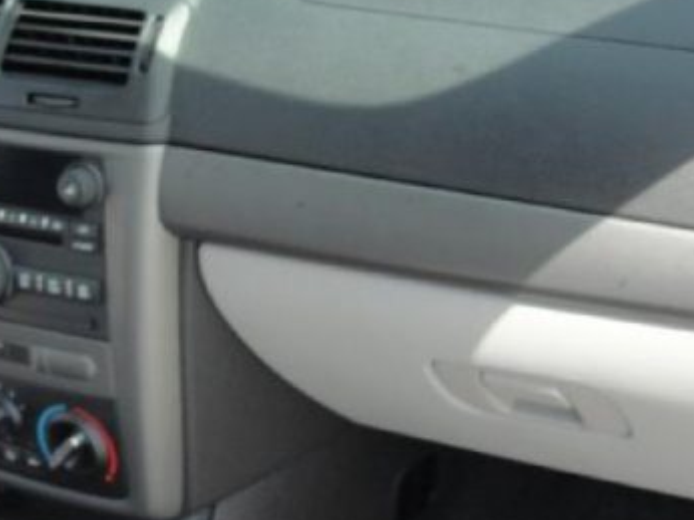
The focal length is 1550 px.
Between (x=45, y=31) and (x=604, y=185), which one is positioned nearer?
(x=604, y=185)

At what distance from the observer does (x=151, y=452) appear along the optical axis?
5.56ft

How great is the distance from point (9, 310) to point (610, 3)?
74 centimetres

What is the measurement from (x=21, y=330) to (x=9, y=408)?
4.7 inches

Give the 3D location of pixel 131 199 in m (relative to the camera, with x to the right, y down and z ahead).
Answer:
(-0.22, -0.06, 1.57)

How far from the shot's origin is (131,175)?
5.14 ft

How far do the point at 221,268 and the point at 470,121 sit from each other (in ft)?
1.14

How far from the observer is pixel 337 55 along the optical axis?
58.2 inches

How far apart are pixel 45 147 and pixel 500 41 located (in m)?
0.50

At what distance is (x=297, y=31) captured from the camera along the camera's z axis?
1.51m

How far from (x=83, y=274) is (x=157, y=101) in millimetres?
212

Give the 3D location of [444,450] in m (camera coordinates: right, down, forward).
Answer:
(0.15, 0.29, 2.33)

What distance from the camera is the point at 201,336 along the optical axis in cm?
169

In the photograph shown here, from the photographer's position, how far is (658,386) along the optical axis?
56.4 inches

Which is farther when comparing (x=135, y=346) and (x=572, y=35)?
(x=135, y=346)

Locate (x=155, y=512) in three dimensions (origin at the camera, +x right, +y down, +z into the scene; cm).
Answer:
(-22, 28, 174)

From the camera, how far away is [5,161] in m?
1.64

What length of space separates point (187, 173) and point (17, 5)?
0.28 meters

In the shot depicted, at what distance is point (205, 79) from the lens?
5.03 ft

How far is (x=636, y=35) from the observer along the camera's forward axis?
1372 mm

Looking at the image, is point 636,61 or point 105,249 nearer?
point 636,61
